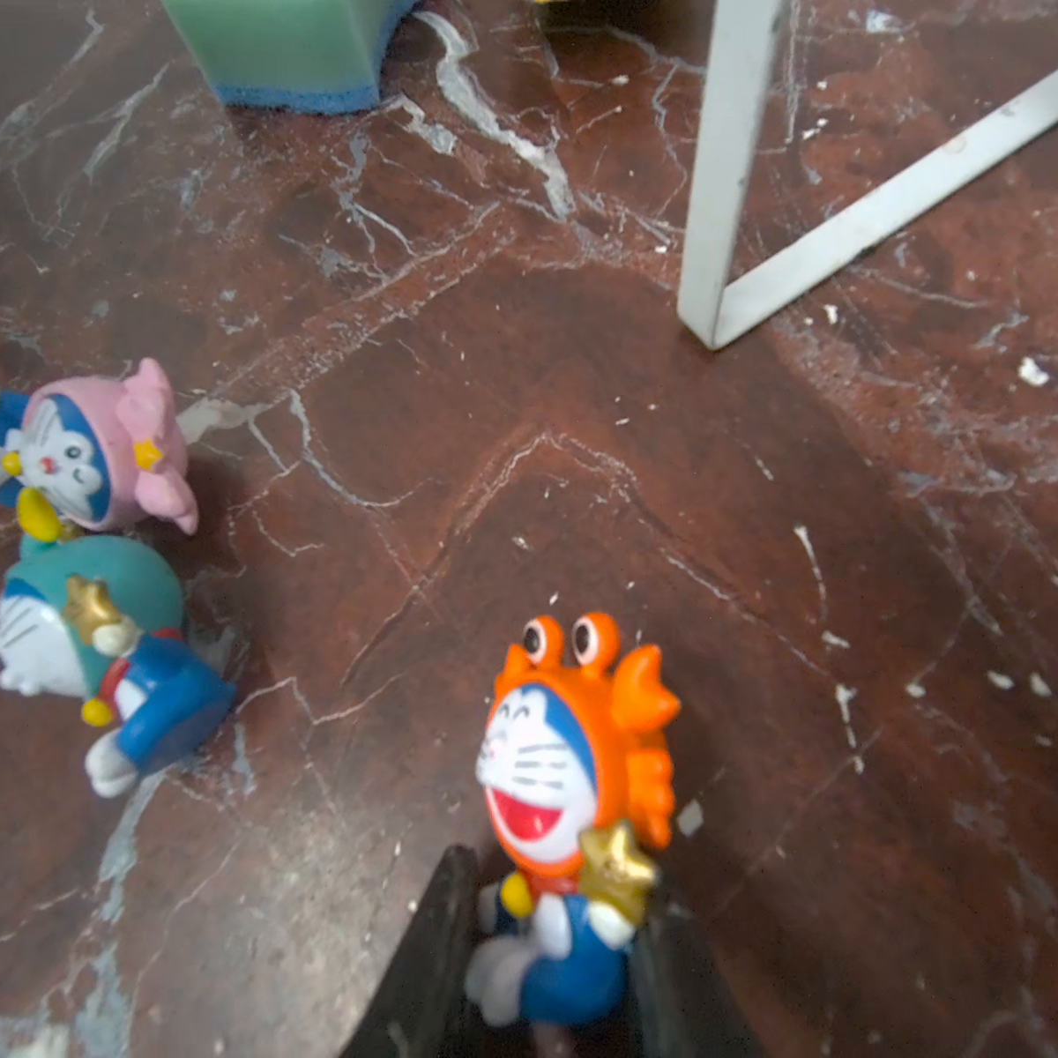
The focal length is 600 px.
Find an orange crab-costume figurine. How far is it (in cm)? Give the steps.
Position in the image: (573, 765)
Endpoints: (491, 816), (670, 826)
Size in the image = √((670 - 491)² + (826 - 816)²) = 179 px
Actual size ≈ 2.5 cm
Distance = focal length · actual size / size in the image = 600 · 2.5 / 179 = 8.4 cm
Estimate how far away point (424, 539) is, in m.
0.13
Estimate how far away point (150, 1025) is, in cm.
9.8
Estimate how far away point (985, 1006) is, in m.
0.09
